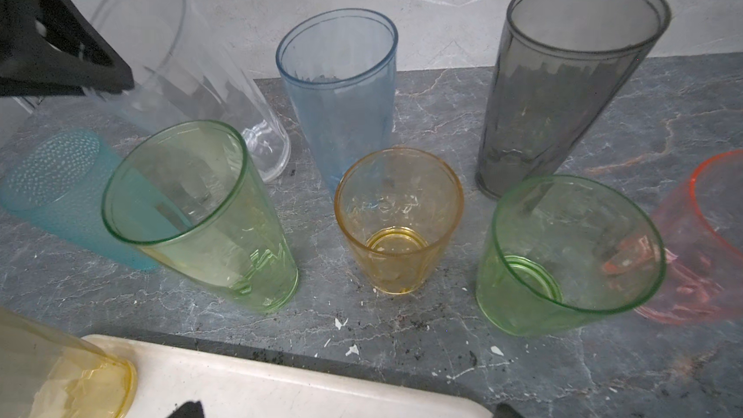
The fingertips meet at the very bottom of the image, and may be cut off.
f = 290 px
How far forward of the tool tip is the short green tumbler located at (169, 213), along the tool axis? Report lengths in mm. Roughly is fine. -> 116 millimeters
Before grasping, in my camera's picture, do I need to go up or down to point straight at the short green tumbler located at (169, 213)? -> Up
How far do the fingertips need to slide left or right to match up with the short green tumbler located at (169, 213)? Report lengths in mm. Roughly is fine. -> 118 millimeters left
